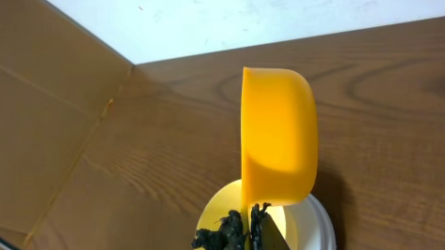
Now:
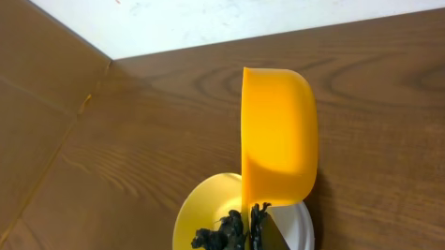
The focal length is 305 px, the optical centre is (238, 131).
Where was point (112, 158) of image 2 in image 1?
[134, 161]
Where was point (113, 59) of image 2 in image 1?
[135, 64]
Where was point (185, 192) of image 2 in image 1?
[205, 196]
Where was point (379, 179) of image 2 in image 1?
[404, 187]
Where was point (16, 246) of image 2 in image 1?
[41, 245]
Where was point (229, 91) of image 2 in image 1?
hidden
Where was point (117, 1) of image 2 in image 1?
[140, 8]
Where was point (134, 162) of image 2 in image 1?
[155, 165]
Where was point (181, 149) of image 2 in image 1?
[201, 153]
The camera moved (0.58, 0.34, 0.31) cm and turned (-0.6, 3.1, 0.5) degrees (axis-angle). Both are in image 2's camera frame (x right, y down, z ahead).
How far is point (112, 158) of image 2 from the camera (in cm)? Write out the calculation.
In image 1: (134, 161)
Lens distortion: small
With the camera's turn undone = (134, 161) rotated by (0.6, -3.1, -0.5) degrees = (116, 159)
Shift in x = 116 − 112 = 4 px, too small to triangulate
Depth ≈ 68.4 cm
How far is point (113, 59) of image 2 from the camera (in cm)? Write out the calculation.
In image 1: (135, 64)
Lens distortion: small
With the camera's turn undone = (135, 64) rotated by (0.6, -3.1, -0.5) degrees = (115, 60)
Shift in x = 115 − 113 = 2 px, too small to triangulate
Depth ≈ 98.5 cm
